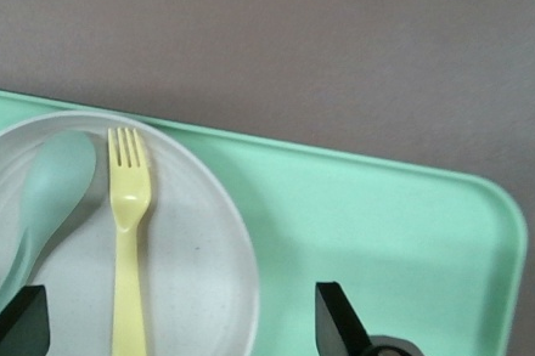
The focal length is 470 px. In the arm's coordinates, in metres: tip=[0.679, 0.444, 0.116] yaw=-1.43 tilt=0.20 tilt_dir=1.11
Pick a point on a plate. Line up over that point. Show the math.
Plate: at (198, 271)
Spot straight below the gripper: (223, 225)
Offset right in the picture ≈ -0.016 m
Offset up in the picture ≈ -0.028 m
Picture right, in the arm's axes = (cos(yaw), sin(yaw)) = (cos(-1.43), sin(-1.43)) = (0.140, -0.990)
Picture up, in the arm's axes = (-sin(yaw), cos(yaw)) = (0.990, 0.140)
Move = offset right × picture right + offset up × picture up = -0.016 × (0.140, -0.990) + (-0.028) × (0.990, 0.140) = (-0.030, 0.012) m
New position = tip + move = (0.679, 0.444) + (-0.030, 0.012) = (0.649, 0.456) m
Length of the move = √((-0.030)² + 0.012²) = 0.032 m
Already lined up (within 0.02 m)? 0.032 ≥ 0.02, so no
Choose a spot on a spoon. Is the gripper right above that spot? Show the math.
Spoon: at (60, 174)
Spot straight below the gripper: (223, 225)
Offset right in the picture ≈ -0.087 m
Offset up in the picture ≈ 0.032 m
Picture right, in the arm's axes = (cos(yaw), sin(yaw)) = (cos(-1.43), sin(-1.43)) = (0.140, -0.990)
Picture up, in the arm's axes = (-sin(yaw), cos(yaw)) = (0.990, 0.140)
Move = offset right × picture right + offset up × picture up = -0.087 × (0.140, -0.990) + 0.032 × (0.990, 0.140) = (0.019, 0.091) m
New position = tip + move = (0.679, 0.444) + (0.019, 0.091) = (0.698, 0.535) m
Length of the move = √(0.019² + 0.091²) = 0.093 m
Lined up (within 0.02 m)? 0.093 ≥ 0.02, so no
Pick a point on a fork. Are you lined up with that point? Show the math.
Fork: at (130, 178)
Spot straight below the gripper: (223, 225)
Offset right in the picture ≈ -0.054 m
Offset up in the picture ≈ 0.028 m
Picture right, in the arm's axes = (cos(yaw), sin(yaw)) = (cos(-1.43), sin(-1.43)) = (0.140, -0.990)
Picture up, in the arm's axes = (-sin(yaw), cos(yaw)) = (0.990, 0.140)
Move = offset right × picture right + offset up × picture up = -0.054 × (0.140, -0.990) + 0.028 × (0.990, 0.140) = (0.020, 0.057) m
New position = tip + move = (0.679, 0.444) + (0.020, 0.057) = (0.699, 0.501) m
Length of the move = √(0.020² + 0.057²) = 0.060 m
Lined up (within 0.02 m)? 0.060 ≥ 0.02, so no
